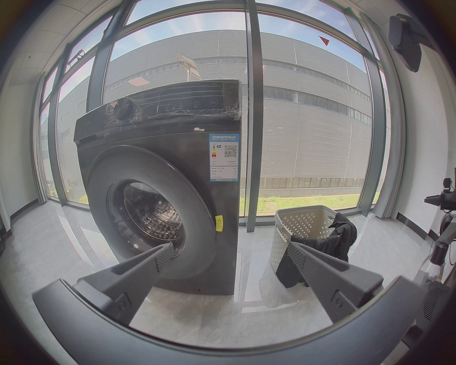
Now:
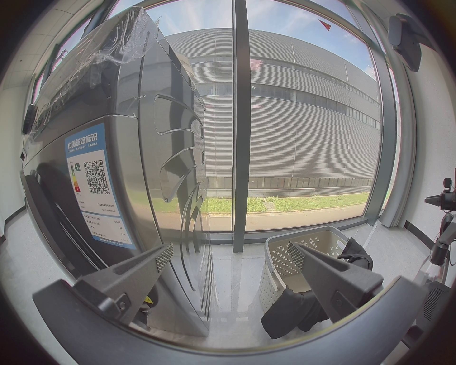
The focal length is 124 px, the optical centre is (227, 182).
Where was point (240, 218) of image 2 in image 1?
[253, 204]
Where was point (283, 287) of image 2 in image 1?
[291, 234]
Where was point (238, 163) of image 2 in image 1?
[252, 161]
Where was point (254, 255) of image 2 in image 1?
[264, 234]
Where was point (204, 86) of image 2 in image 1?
hidden
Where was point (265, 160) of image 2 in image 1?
[270, 159]
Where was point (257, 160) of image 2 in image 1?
[264, 159]
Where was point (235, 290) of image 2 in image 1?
[252, 259]
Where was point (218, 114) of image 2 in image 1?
hidden
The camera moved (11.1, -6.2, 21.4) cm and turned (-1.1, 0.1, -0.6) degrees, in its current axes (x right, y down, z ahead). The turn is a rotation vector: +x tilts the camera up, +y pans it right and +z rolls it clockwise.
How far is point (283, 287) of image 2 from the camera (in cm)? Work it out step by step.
In image 1: (291, 234)
Lens distortion: too large to triangulate
Estimated depth ~ 23.2 cm
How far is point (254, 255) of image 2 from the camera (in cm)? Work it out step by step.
In image 1: (264, 234)
Lens distortion: too large to triangulate
Estimated depth ~ 70.2 cm
